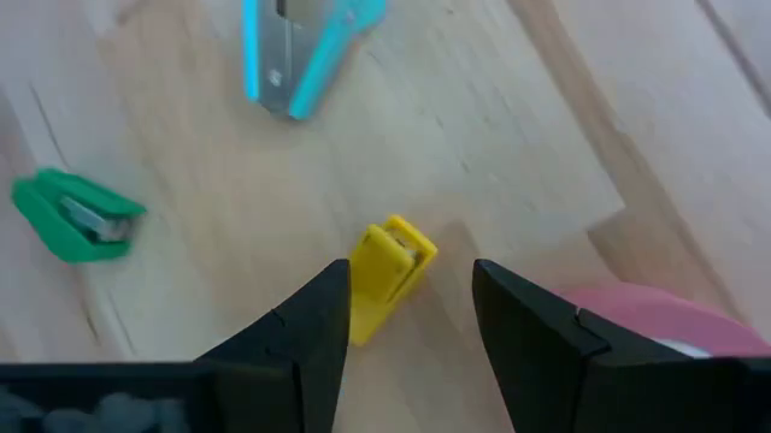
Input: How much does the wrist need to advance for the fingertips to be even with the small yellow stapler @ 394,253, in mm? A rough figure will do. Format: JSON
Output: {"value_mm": 7}
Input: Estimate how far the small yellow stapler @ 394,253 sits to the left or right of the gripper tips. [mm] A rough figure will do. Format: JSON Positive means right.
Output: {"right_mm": -7}
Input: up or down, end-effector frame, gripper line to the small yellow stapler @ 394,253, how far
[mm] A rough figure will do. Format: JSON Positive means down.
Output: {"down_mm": -5}
